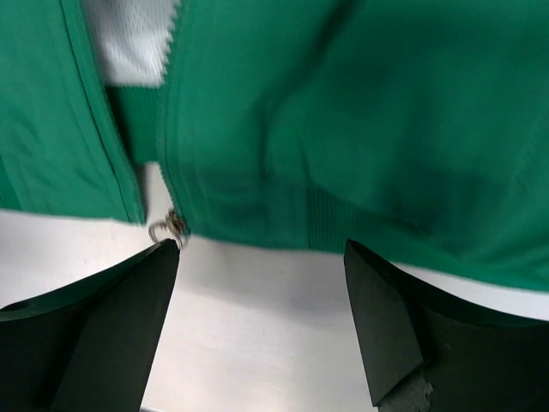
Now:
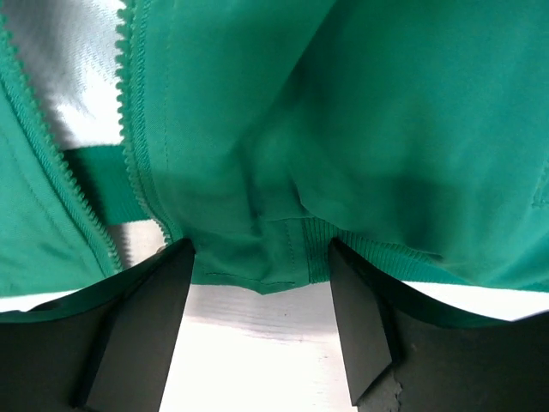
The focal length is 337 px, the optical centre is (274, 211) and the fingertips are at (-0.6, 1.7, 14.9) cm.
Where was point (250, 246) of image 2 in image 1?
[256, 206]
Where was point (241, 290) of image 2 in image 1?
[242, 245]
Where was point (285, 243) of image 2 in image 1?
[289, 208]
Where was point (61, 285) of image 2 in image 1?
[87, 211]
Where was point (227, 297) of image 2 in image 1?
[230, 248]
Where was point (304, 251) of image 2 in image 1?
[305, 218]
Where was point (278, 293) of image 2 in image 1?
[278, 251]
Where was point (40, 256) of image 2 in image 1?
[74, 180]
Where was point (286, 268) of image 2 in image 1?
[288, 231]
